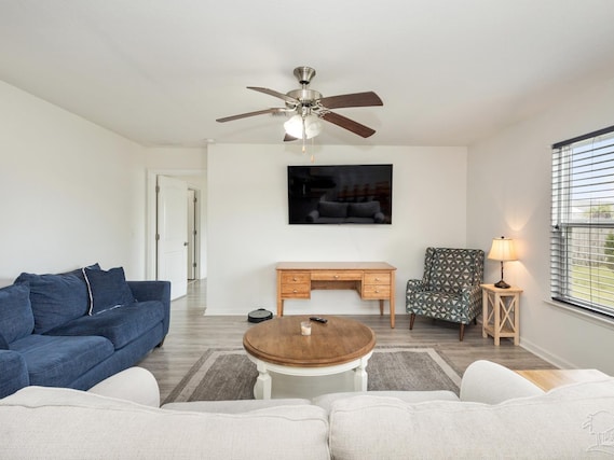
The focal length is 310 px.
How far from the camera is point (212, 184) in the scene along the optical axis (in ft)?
14.4

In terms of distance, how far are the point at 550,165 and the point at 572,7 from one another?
1651 millimetres

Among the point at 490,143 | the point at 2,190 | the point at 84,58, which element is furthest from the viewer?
the point at 490,143

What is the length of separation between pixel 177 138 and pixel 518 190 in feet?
13.4

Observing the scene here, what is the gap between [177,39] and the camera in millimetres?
1901

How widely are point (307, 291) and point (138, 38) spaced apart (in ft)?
9.49

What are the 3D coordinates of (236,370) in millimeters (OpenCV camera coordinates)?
(-595, 1199, 2698)

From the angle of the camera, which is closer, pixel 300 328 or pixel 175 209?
pixel 300 328

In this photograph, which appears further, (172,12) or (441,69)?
(441,69)

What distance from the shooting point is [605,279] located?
7.60 feet

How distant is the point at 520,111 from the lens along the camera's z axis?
2930 mm

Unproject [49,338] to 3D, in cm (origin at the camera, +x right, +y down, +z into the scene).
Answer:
(-181, 77, 228)

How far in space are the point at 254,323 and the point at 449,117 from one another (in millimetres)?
3274

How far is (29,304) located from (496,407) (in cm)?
297

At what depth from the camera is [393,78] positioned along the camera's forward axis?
232 cm

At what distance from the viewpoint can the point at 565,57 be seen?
1.96 meters

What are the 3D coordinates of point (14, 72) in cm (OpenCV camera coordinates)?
(-216, -117, 241)

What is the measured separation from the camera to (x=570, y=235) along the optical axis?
8.65 ft

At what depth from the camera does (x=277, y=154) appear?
438 centimetres

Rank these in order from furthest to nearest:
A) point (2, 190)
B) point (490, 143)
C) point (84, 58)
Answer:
point (490, 143)
point (2, 190)
point (84, 58)

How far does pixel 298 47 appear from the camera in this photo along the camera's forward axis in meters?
1.94

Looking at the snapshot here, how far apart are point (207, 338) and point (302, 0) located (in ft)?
10.5

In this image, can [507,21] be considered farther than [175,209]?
No
